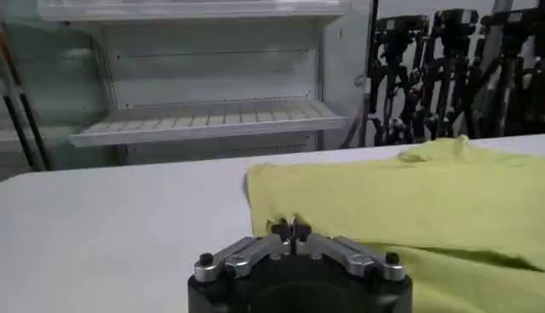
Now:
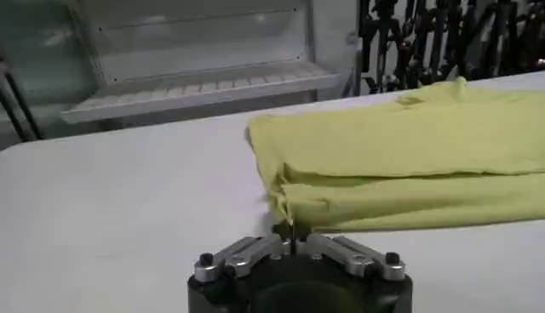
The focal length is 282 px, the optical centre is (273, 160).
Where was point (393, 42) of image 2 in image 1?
[401, 89]
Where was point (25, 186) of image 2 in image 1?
[17, 226]
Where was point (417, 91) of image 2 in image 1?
[419, 147]
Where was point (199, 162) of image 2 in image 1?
[195, 213]
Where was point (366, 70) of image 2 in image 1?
[373, 111]
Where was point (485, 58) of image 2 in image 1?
[493, 106]
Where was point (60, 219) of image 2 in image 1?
[44, 270]
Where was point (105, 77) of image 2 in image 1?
[117, 102]
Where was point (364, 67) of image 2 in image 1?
[372, 109]
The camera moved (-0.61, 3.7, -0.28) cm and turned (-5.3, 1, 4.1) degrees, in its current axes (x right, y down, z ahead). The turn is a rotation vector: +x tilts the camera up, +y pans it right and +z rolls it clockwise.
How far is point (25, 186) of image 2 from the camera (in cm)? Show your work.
Match in image 1: (17, 226)
Lens distortion: small
Corrected for the turn = (17, 226) rotated by (5.3, -1, -4.1) degrees = (18, 218)
Shift in y = 218 − 186 = 32 px
Pixels from centre = 218 − 160 = 58 px
Depth = (focal length × move down − pixels from centre × move ahead) / shift = (282 × 3.7 − 58 × (-0.28)) / 32 = (1043.4 − (-16.24)) / 32 = 1059.64 / 32 = 33.1 cm
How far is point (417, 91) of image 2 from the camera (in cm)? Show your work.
Match in image 1: (419, 147)
Lens distortion: small
Corrected for the turn = (419, 147) rotated by (5.3, -1, -4.1) degrees = (412, 111)
Shift in y = 111 − 91 = 20 px
Pixels from centre = 111 − 160 = -49 px
Depth = (focal length × move down − pixels from centre × move ahead) / shift = (282 × 3.7 − (-49) × (-0.28)) / 20 = (1043.4 − 13.72) / 20 = 1029.68 / 20 = 51.5 cm
